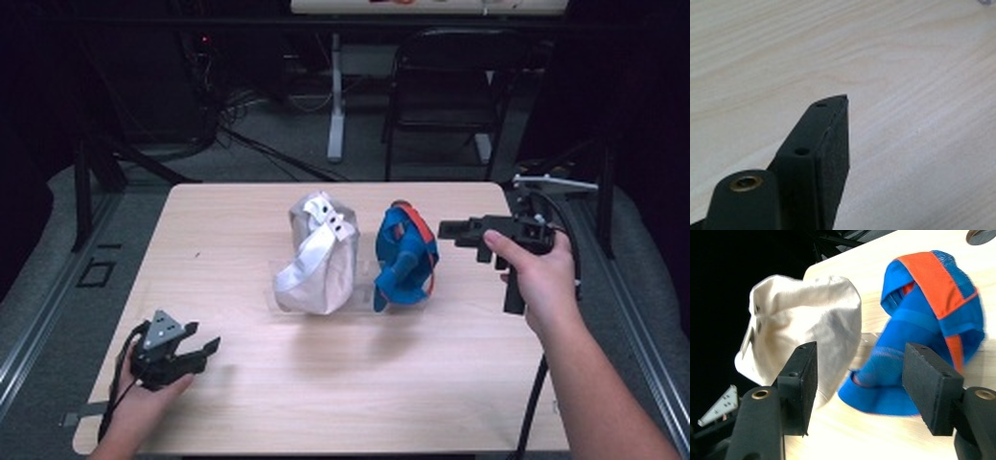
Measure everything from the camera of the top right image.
**Question:** Is the gap between the camera and the spot at pixel (855, 127) smaller than 9 centimetres?
A: Yes
B: No
**Answer:** B

**Question:** Which of the spot at pixel (975, 89) or the spot at pixel (867, 21) is the shorter distance from the camera?
A: the spot at pixel (867, 21)
B: the spot at pixel (975, 89)
**Answer:** B

**Question:** Depth reading at the spot at pixel (925, 26)?
A: 14 centimetres
B: 19 centimetres
**Answer:** B

